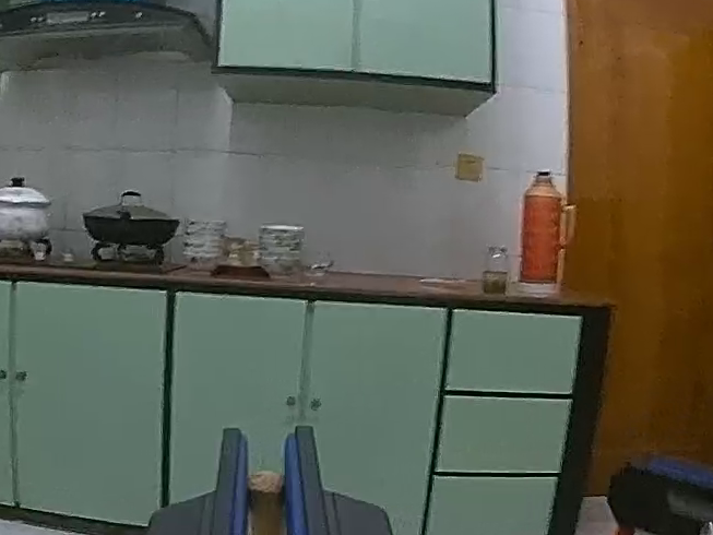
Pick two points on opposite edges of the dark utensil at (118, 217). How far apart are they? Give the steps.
Actual span ~ 28.9 cm
Endpoints: (83, 216), (179, 221)
Span in pixels = sqrt((179 - 83)**2 + (221 - 216)**2) = 96 px
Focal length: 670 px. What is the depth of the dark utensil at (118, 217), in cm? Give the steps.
Depth = focal length * actual span / span in pixels = 670 * 28.9 / 96 = 201.7 cm
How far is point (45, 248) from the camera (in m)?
2.06
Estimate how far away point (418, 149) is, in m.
2.18
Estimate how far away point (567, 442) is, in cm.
167.8
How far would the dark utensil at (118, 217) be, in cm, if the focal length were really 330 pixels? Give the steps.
Depth = focal length * actual span / span in pixels = 330 * 28.9 / 96 = 99.3 cm
